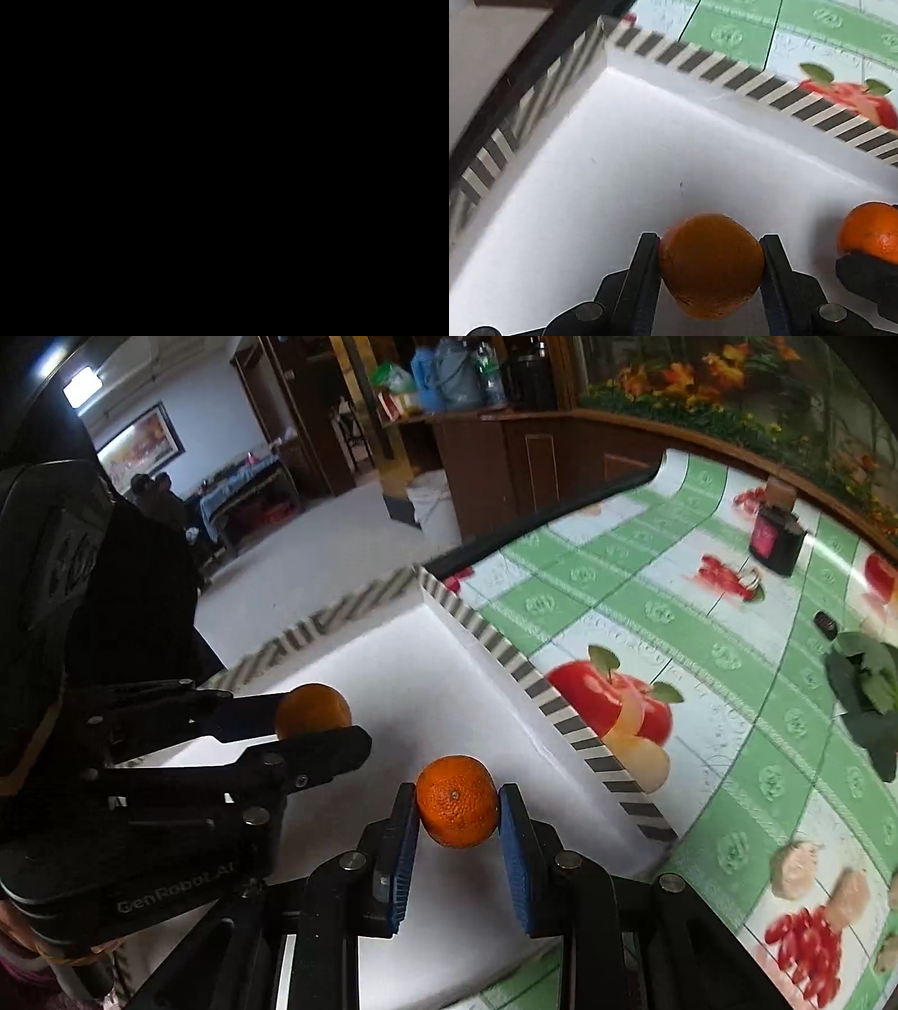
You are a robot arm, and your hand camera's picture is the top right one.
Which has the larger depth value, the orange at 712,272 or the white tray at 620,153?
the white tray
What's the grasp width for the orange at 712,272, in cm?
3.1 centimeters
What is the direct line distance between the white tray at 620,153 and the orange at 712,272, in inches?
3.8 inches
